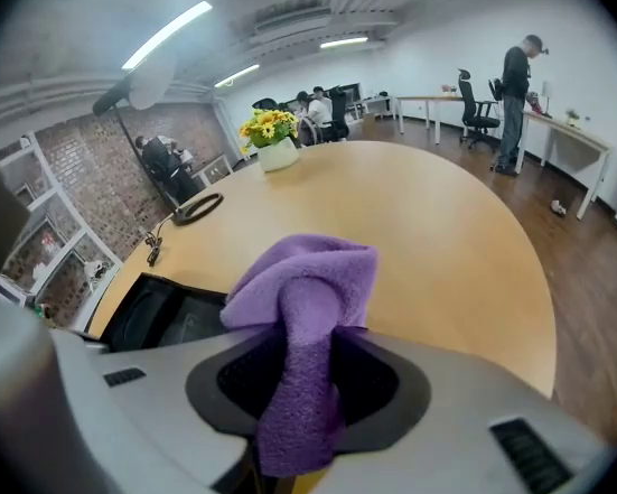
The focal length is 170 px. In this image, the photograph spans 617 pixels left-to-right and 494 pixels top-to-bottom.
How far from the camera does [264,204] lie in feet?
1.08

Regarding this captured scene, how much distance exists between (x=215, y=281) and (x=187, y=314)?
2.17 inches

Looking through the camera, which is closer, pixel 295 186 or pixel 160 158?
pixel 295 186

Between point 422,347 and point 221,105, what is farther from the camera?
point 221,105

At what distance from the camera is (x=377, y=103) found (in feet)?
12.37

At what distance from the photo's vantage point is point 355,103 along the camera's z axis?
369.3 centimetres

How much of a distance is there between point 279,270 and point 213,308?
121mm

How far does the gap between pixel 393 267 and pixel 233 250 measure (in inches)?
8.67

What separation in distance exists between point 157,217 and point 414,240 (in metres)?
3.06

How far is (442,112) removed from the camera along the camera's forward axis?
83.94 inches

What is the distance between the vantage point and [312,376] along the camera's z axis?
0.281ft

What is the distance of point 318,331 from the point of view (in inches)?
3.63

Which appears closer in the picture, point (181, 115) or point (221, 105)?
point (181, 115)

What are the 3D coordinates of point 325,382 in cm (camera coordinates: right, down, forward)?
(1.0, 8.3, 8.7)

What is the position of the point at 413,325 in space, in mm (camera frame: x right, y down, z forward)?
(78, 59, 108)

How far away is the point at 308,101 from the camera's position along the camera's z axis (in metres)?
2.01

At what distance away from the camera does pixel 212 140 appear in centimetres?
374.0
